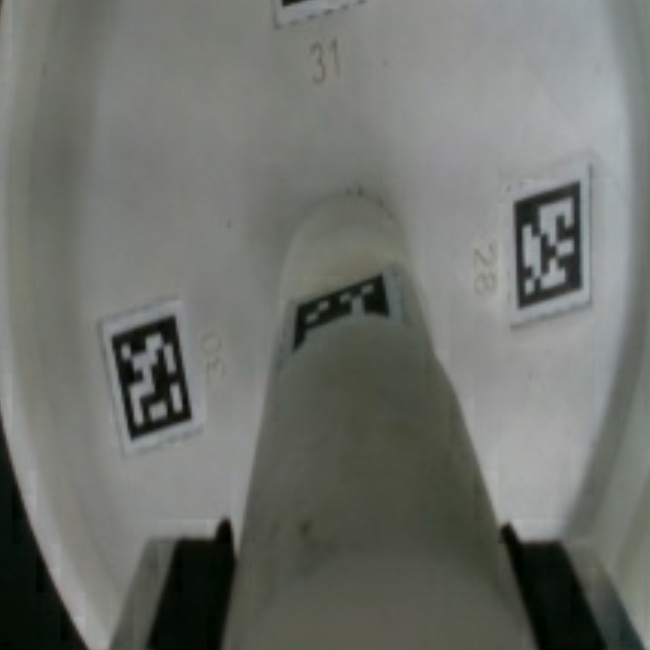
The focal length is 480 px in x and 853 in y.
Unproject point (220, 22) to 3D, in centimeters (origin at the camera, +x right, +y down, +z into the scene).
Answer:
(-2.9, -4.7, 13.3)

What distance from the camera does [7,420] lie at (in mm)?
140

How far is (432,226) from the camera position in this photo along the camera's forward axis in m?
0.143

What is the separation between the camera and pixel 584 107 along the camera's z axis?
136 mm

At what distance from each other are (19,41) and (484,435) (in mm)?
150

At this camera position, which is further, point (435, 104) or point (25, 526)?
point (25, 526)

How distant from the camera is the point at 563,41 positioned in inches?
5.21

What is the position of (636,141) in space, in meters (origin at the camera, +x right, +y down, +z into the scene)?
(0.090, -0.030, 0.138)

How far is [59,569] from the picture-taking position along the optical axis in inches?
5.82

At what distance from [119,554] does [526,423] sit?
5.32 inches

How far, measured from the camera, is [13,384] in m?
0.140

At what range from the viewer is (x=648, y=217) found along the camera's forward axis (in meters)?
0.142

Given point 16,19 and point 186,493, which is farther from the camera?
point 186,493

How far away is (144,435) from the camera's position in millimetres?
154

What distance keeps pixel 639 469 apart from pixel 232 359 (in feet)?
0.425

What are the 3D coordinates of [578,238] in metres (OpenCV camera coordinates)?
(0.077, -0.015, 0.144)

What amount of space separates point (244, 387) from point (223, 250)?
25mm

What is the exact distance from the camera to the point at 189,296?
0.146 m

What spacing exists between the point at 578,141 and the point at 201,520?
0.134m

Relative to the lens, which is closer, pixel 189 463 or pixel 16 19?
pixel 16 19

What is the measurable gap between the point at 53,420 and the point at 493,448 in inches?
5.46
